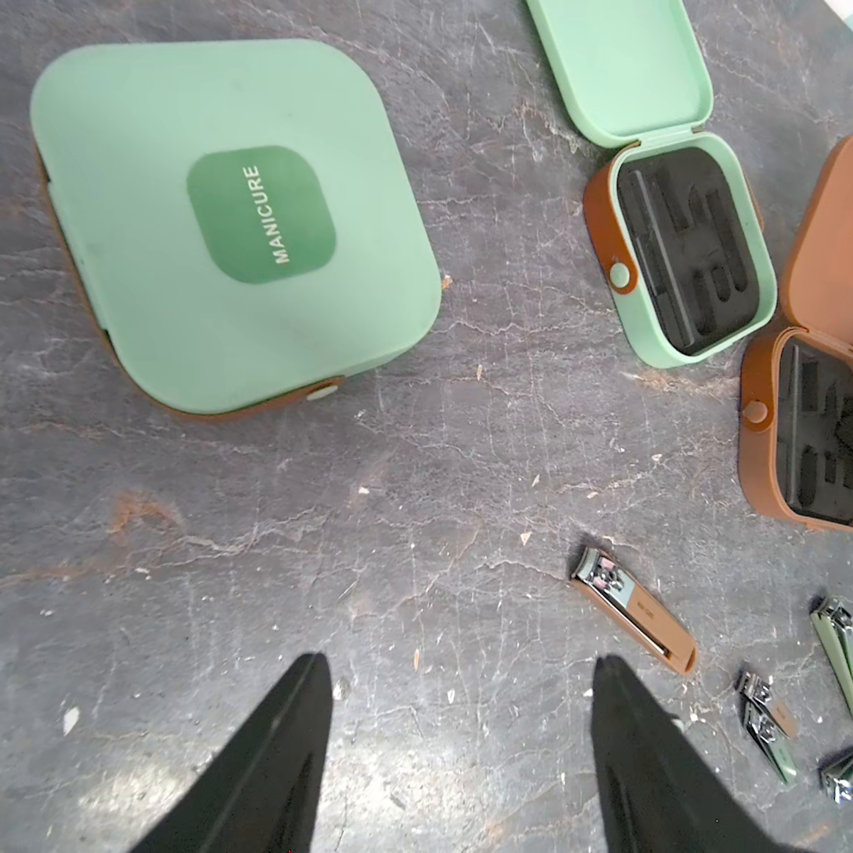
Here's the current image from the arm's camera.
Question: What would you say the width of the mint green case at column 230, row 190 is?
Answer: about 4.2 in

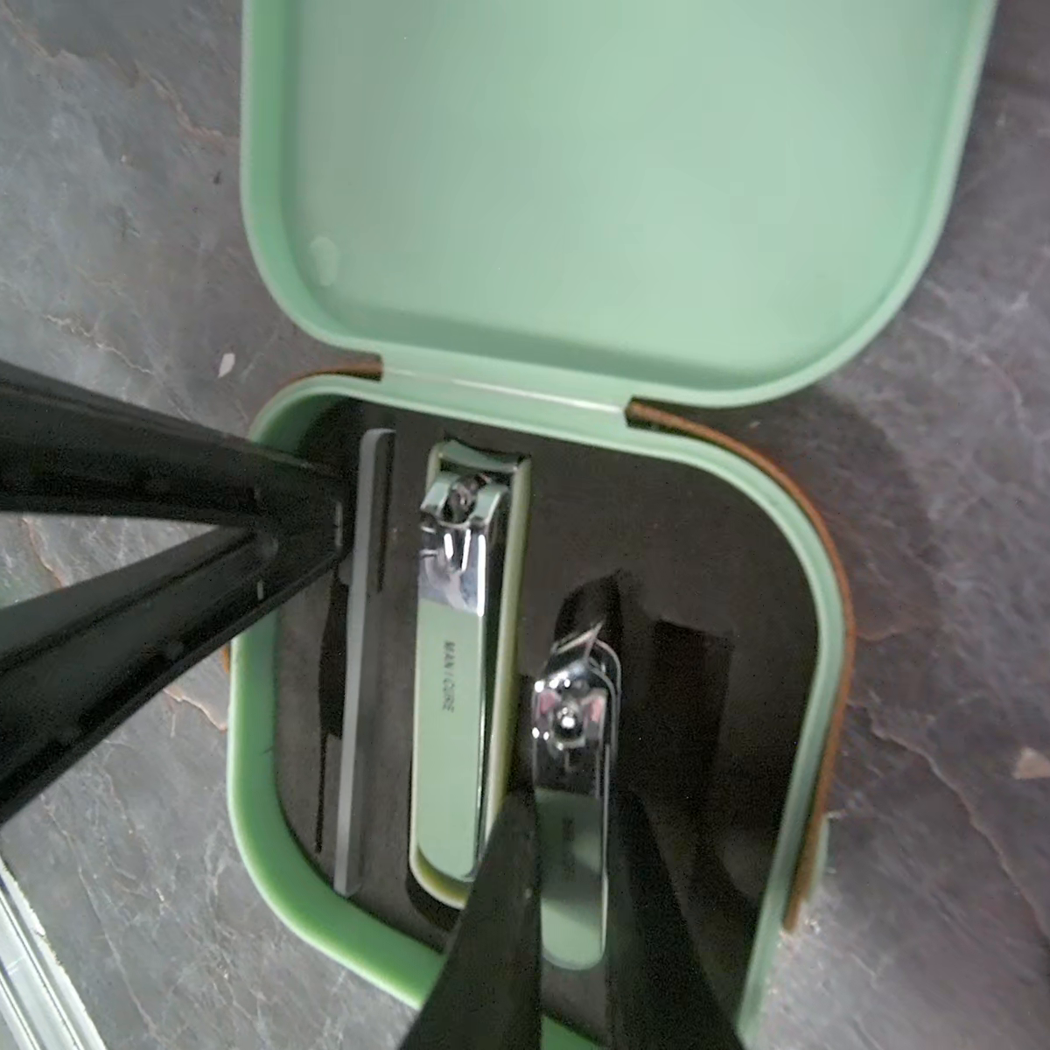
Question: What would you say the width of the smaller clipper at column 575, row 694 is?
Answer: about 0.5 in

